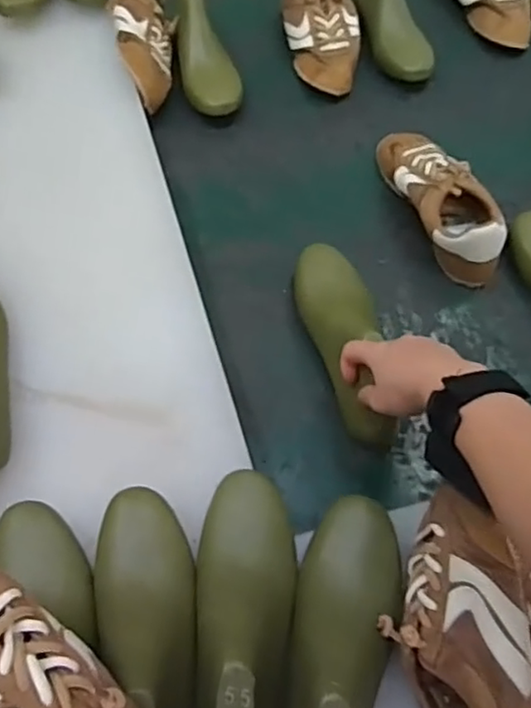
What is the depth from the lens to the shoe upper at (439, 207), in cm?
71.8
